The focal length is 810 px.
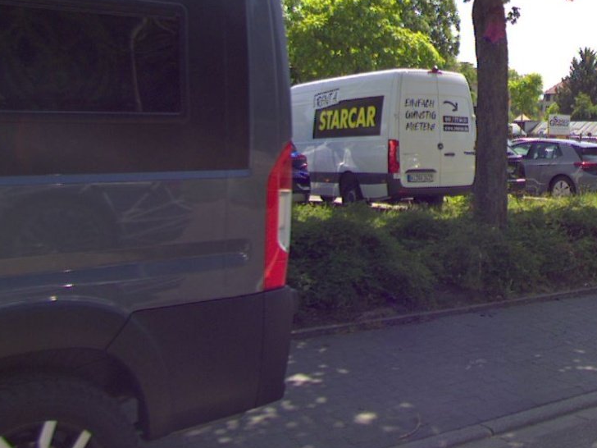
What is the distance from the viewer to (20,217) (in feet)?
9.53

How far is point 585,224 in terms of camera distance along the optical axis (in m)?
8.82

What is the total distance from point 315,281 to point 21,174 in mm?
3903

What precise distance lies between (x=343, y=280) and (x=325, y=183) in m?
9.78

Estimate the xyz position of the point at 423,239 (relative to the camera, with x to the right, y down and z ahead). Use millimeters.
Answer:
(1293, 157, 8319)

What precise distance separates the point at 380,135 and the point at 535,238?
20.9ft

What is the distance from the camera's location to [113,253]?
10.0 ft

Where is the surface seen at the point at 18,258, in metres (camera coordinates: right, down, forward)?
(-0.88, 0.10, 2.92)

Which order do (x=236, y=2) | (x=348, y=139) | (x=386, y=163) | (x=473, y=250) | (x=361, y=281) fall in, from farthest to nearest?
1. (x=348, y=139)
2. (x=386, y=163)
3. (x=473, y=250)
4. (x=361, y=281)
5. (x=236, y=2)

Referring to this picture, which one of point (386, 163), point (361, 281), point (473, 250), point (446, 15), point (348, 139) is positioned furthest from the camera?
point (446, 15)

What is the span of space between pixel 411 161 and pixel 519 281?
693 centimetres

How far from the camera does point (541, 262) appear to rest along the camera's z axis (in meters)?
7.76

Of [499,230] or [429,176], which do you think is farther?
[429,176]

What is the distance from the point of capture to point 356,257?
692 centimetres

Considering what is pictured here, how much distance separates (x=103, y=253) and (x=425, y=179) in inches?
456

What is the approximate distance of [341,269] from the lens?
672cm

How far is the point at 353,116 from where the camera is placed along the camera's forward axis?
606 inches

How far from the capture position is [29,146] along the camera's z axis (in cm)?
288

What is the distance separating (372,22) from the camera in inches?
1396

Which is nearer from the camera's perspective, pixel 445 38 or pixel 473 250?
pixel 473 250

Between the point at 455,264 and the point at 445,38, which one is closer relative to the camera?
the point at 455,264

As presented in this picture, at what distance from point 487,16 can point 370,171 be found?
6.71 meters

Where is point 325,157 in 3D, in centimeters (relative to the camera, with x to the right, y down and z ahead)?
(58, -127, 1628)
